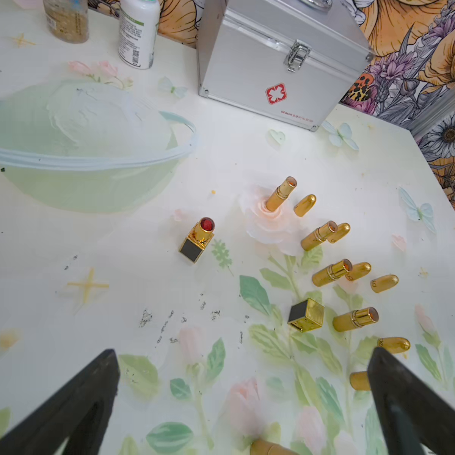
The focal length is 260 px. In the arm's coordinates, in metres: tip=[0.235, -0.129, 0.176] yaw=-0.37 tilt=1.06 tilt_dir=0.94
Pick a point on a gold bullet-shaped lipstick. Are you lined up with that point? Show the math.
Gold bullet-shaped lipstick: pixel (283, 190)
Spot straight below the gripper: (168, 374)
Error right in the picture ≈ 0.119 m
Error up in the picture ≈ 0.208 m
Picture right, in the arm's axes = (cos(yaw), sin(yaw)) = (cos(-0.37), sin(-0.37)) = (0.932, -0.362)
Picture up, in the arm's axes = (-sin(yaw), cos(yaw)) = (0.362, 0.932)
Move = error right · picture right + error up · picture up = 0.119 · (0.932, -0.362) + 0.208 · (0.362, 0.932) = (0.186, 0.151) m
New position = tip + move = (0.235, -0.129) + (0.186, 0.151) = (0.421, 0.022) m
Length of the move = √(0.186² + 0.151²) = 0.240 m
Lined up (within 0.02 m)? 0.240 ≥ 0.02, so no
